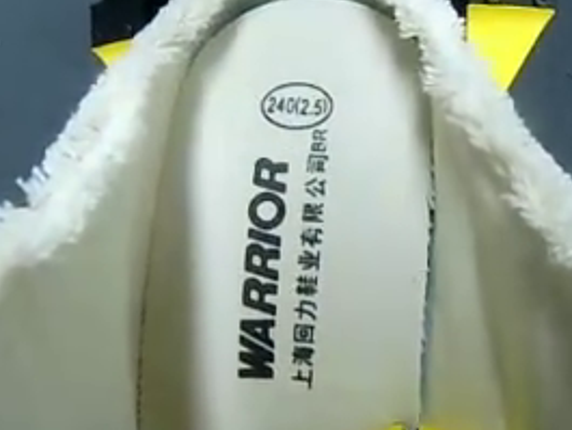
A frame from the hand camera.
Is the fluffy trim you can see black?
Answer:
No, it's white
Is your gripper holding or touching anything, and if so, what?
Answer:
It seems to be touching a shoe
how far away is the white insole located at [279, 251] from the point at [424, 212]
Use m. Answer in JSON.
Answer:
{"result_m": 0.032}
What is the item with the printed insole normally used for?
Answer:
Wearing on a foot
